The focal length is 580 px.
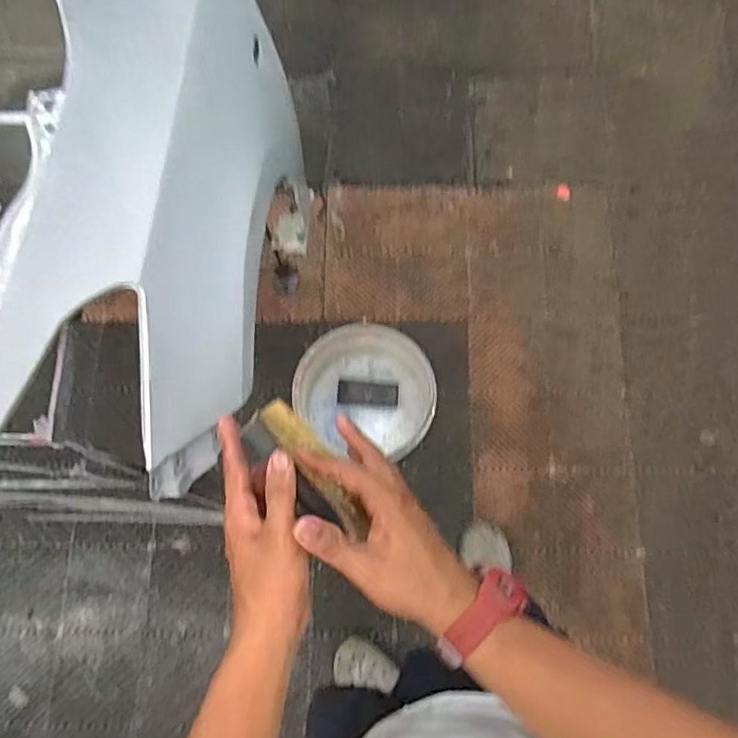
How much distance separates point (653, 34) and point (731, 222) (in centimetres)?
62.3

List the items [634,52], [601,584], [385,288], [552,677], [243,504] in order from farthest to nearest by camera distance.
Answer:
[634,52]
[385,288]
[601,584]
[243,504]
[552,677]

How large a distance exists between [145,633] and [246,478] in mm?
1141

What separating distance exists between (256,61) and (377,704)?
2.872 ft

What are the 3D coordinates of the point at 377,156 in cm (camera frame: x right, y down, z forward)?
(2.7, -64.3, 179.8)

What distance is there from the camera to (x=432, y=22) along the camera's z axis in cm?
190.0

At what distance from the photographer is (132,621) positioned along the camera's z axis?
1364 mm

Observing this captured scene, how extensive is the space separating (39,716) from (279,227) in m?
1.271

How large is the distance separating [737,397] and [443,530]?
0.838 m

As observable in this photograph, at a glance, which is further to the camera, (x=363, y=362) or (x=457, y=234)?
(x=457, y=234)

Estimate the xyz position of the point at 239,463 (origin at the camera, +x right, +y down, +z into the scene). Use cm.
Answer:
(-10.4, 7.6, 46.5)

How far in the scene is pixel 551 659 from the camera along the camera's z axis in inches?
15.07

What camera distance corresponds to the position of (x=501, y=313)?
1.574 m

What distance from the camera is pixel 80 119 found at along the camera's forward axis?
58.6cm

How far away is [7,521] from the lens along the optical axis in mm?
1422

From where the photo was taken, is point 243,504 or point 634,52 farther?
point 634,52

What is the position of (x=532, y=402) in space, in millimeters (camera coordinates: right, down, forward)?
(422, 87, 1497)

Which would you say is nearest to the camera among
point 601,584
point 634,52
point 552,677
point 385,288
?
point 552,677

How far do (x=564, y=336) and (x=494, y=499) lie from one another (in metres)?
0.478

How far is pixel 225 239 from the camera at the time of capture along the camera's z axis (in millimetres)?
717

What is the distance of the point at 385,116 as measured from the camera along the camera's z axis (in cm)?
180.8

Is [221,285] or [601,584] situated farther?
[601,584]

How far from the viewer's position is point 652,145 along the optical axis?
5.666ft
